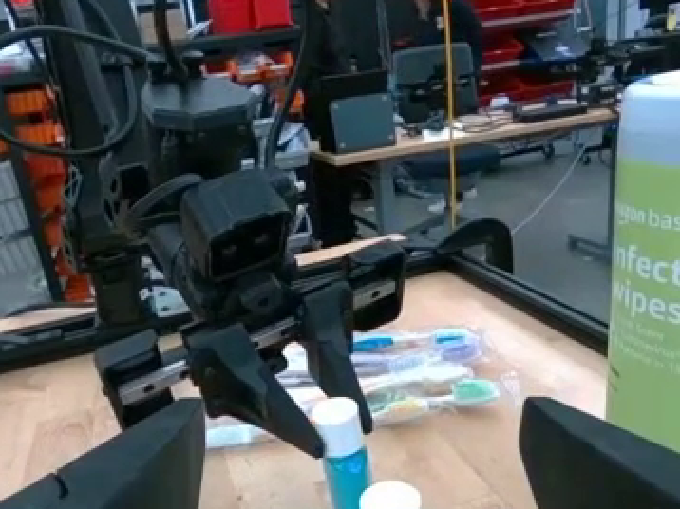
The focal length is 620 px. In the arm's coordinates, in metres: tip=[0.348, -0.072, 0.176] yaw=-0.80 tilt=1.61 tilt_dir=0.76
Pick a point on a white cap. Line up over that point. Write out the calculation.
White cap: pixel (390, 502)
Spot straight below the gripper: below the image
Error right in the image ≈ 0.010 m
Error up in the image ≈ 0.095 m
Image right, in the arm's axes = (cos(yaw), sin(yaw)) = (cos(-0.80), sin(-0.80)) = (0.697, -0.717)
Image up, in the arm's axes = (-sin(yaw), cos(yaw)) = (0.717, 0.697)
Move = error right × image right + error up × image up = 0.010 × (0.697, -0.717) + 0.095 × (0.717, 0.697) = (0.075, 0.059) m
Goal = tip + move = (0.348, -0.072) + (0.075, 0.059) = (0.423, -0.013) m
Distance to move = √(0.075² + 0.059²) = 0.095 m
Lined up already (within 0.02 m)? 0.095 ≥ 0.02, so no
